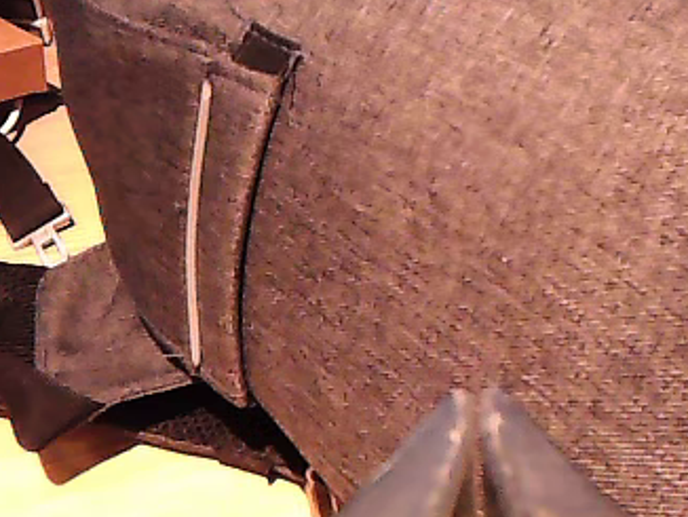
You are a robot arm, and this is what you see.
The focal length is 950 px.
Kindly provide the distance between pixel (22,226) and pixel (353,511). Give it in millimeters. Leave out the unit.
366
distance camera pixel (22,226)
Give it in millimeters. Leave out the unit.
433
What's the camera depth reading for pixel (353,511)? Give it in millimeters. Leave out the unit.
97
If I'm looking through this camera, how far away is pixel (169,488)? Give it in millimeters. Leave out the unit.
353
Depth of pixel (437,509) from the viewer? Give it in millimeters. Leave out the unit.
97
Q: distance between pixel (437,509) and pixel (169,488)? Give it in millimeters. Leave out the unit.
271
